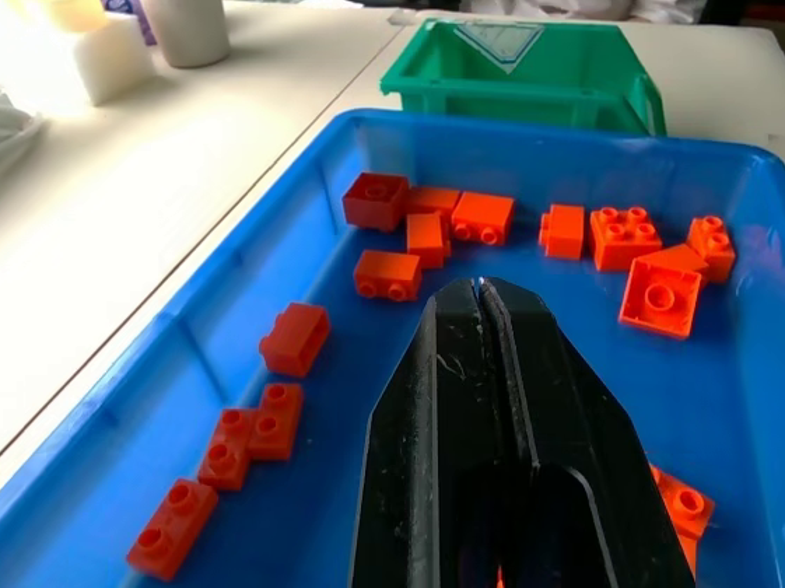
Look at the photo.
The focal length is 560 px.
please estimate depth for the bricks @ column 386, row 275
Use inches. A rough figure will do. approx. 11 in
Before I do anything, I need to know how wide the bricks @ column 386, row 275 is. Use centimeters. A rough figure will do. approx. 3 cm
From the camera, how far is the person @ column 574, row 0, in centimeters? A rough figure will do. approx. 84 cm
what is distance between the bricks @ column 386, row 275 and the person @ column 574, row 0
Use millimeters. approx. 743 mm
